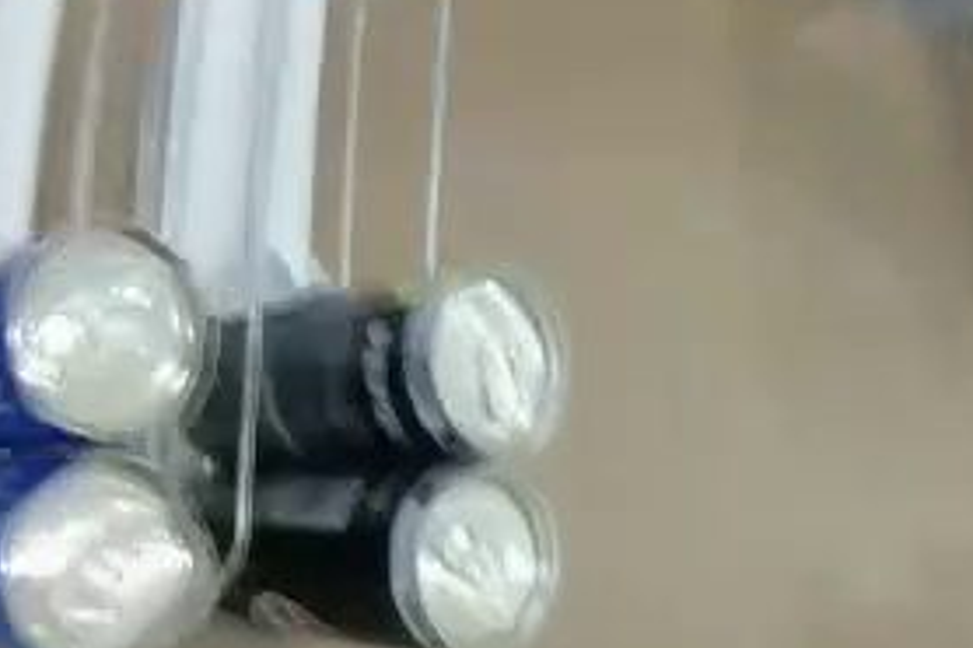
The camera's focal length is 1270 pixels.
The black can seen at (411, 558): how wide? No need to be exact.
2 inches
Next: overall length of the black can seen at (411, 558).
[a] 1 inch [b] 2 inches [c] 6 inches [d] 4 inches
d
